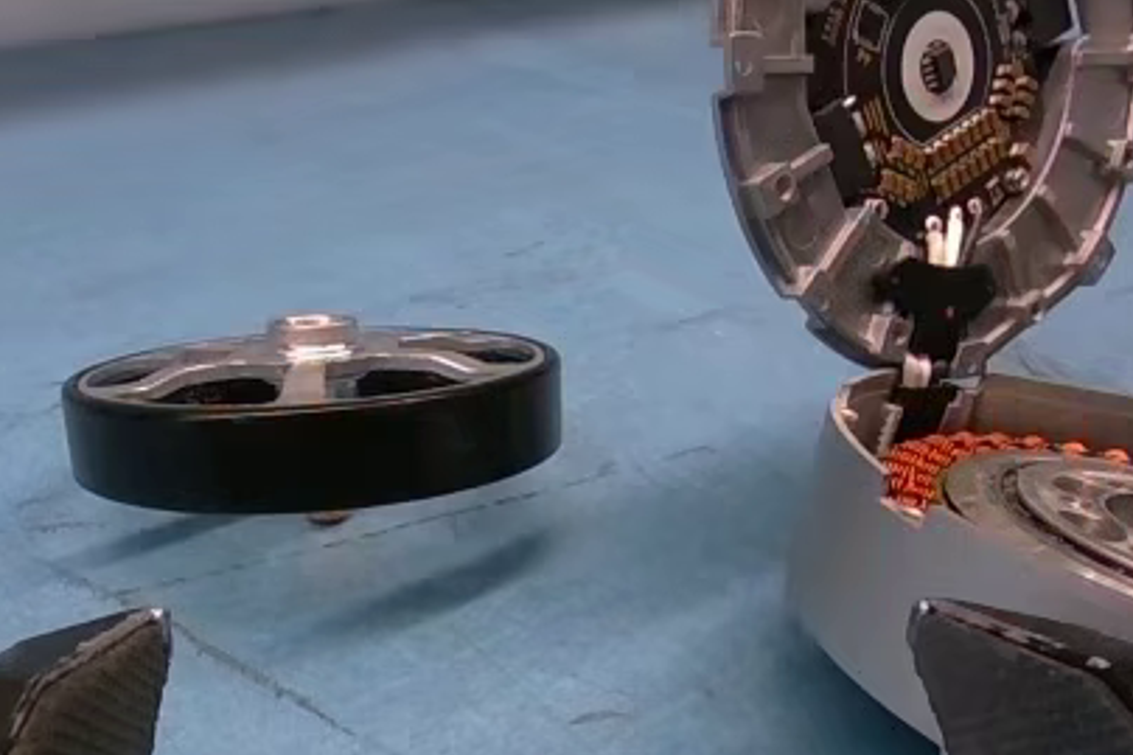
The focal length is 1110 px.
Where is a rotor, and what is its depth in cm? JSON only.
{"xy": [309, 419], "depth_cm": 16.3}
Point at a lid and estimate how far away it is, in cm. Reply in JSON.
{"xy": [935, 68], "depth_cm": 16.1}
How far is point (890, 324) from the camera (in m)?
0.16
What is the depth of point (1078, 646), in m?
0.08
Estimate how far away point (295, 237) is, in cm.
34.9
